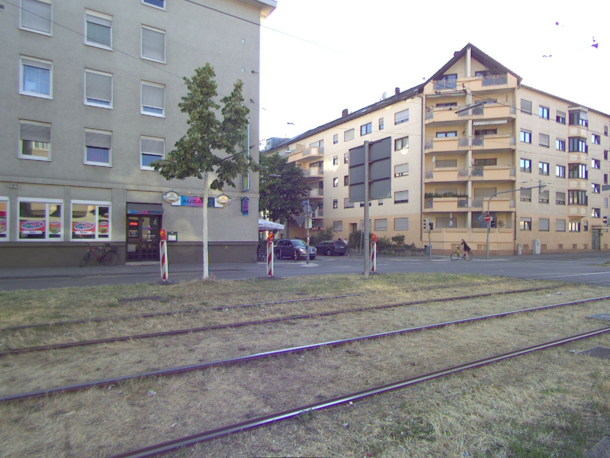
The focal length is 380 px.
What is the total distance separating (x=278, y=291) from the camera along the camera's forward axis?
8777mm

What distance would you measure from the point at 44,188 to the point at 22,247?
266 cm

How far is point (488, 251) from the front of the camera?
116ft

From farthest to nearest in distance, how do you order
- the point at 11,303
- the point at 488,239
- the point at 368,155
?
the point at 488,239 → the point at 368,155 → the point at 11,303

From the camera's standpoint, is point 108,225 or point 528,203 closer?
point 108,225

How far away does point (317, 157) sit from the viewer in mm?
53088

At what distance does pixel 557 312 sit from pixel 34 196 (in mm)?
19267

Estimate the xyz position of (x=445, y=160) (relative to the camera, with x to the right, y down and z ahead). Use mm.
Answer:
(14118, -6588, 38358)

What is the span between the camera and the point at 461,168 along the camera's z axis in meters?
36.0

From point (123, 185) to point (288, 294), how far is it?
13.3m

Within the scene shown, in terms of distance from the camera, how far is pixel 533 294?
9.48 m

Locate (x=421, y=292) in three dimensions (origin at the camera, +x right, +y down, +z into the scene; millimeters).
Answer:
(2861, 1489, 9334)

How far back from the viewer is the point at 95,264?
670 inches

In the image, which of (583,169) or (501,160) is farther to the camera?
(583,169)

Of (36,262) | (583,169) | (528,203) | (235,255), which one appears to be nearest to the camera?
(36,262)

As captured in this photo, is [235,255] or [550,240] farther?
[550,240]

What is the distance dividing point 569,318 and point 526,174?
120 feet

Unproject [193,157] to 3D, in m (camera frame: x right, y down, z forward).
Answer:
(-2.80, -1.72, 9.30)

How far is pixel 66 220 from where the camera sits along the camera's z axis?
16.9 m

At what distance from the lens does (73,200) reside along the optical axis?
1712 centimetres

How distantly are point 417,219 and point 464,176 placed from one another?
586cm

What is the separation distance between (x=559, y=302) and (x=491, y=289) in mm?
1576

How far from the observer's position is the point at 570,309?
7330 mm
